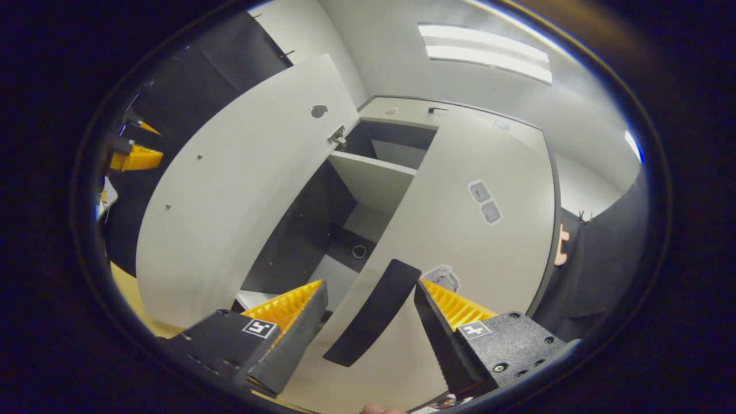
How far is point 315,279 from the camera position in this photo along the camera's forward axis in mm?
554

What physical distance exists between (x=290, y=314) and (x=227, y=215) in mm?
262

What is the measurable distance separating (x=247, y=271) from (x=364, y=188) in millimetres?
389

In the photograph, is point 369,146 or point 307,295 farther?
point 369,146

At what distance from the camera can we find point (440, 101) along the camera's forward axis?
40.4cm

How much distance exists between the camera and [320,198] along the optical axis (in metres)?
0.472

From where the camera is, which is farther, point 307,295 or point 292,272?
point 292,272

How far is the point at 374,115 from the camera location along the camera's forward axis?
1.434 ft

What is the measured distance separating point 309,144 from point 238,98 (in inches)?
7.94

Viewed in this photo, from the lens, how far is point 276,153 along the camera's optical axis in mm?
301

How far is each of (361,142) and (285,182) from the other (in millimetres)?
268

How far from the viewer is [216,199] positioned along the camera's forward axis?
22.3 cm

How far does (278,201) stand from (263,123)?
18.3 cm

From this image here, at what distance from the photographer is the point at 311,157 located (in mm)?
381

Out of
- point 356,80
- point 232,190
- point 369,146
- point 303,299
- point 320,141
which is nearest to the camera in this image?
point 303,299

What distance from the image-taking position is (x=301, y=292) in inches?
4.69

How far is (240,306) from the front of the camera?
296mm

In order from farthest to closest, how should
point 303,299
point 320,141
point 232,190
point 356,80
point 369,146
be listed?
point 356,80
point 369,146
point 320,141
point 232,190
point 303,299

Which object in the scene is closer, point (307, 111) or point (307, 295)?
point (307, 295)

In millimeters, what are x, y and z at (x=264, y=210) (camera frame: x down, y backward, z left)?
(-3, -324, 209)

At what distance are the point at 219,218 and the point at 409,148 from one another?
0.486 meters

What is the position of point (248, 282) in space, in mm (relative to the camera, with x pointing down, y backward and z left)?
(186, -330, 282)

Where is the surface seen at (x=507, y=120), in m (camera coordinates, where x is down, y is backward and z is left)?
(-0.252, -0.298, -0.336)
